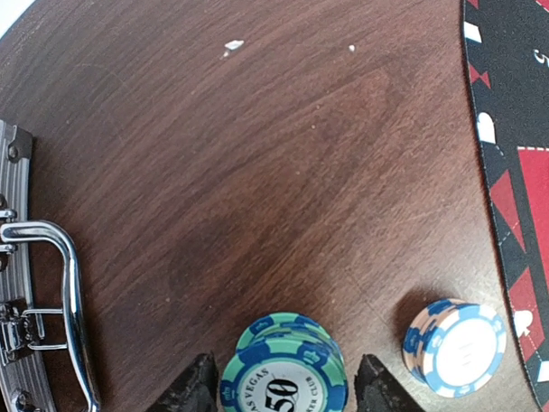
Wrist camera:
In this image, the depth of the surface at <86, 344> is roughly 112mm.
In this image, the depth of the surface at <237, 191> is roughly 122mm.
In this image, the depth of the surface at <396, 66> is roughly 124mm.
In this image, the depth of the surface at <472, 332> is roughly 93mm.
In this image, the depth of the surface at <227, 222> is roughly 121mm.
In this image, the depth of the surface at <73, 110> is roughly 132mm.
